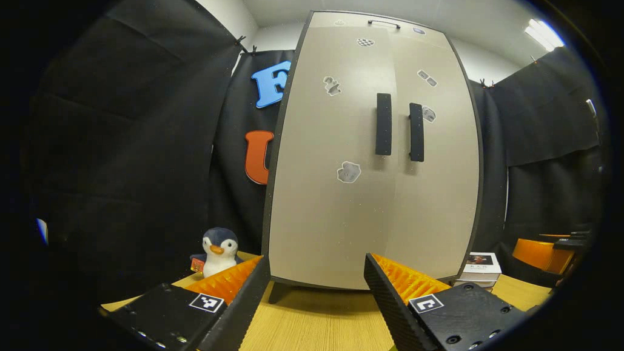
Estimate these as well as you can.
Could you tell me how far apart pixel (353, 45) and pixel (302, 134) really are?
31.7 centimetres
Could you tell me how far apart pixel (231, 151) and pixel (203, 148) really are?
14.9 centimetres
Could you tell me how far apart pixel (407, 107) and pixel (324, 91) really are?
18.3 centimetres
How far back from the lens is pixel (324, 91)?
38.2 centimetres
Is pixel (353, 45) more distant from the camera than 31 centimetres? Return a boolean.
true
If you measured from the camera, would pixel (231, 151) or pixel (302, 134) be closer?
pixel (302, 134)
